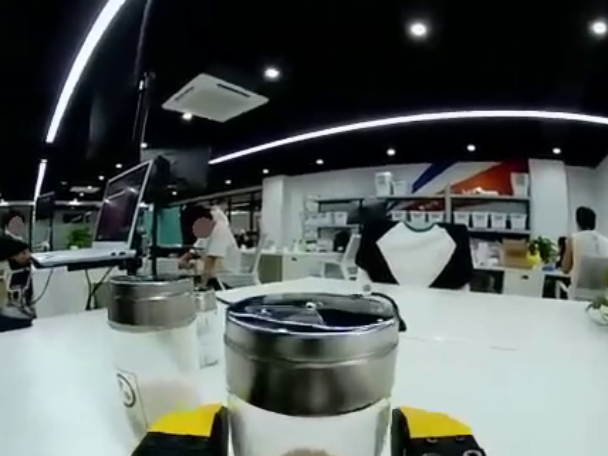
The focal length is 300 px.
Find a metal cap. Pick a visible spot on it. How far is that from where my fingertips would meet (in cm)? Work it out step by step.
Where the fingertips would meet: pixel (335, 396), depth ≈ 12.8 cm
Metal cap: pixel (307, 354), depth ≈ 6.9 cm
Forward = object depth − fingertip depth = 6.9 − 12.8 = -5.9 cm
Right of the fingertips ≈ -1.2 cm
Down from the fingertips ≈ -3.7 cm
Distance = √(forward² + right² + down²) = √((-5.9)² + (-1.2)² + (-3.7)²) = 7.1 cm
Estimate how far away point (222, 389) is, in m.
0.267
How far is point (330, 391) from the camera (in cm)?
6.9
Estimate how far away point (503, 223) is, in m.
3.952
